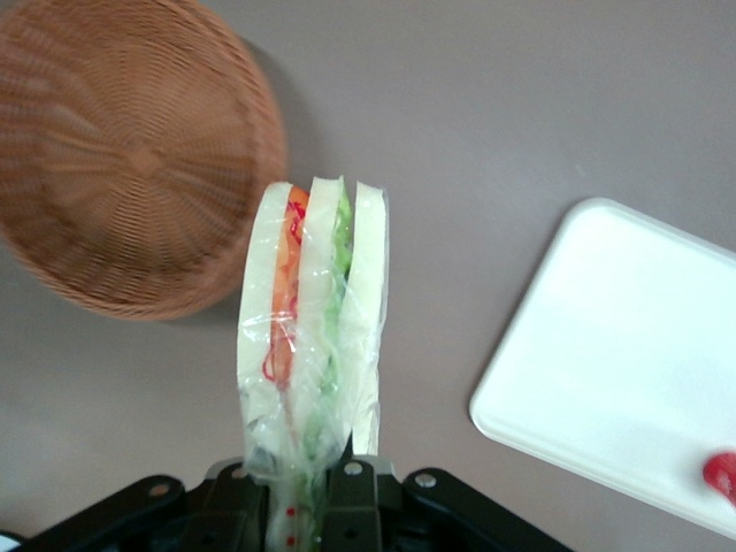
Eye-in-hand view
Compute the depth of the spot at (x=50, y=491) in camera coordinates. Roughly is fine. 54 centimetres.
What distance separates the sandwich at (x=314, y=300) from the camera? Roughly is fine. 13 centimetres.
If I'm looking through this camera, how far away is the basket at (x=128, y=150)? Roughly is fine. 43 centimetres.
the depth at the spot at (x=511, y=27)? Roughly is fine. 39 centimetres.
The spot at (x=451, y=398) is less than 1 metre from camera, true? Yep.
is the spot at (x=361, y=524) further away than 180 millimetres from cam Nope.
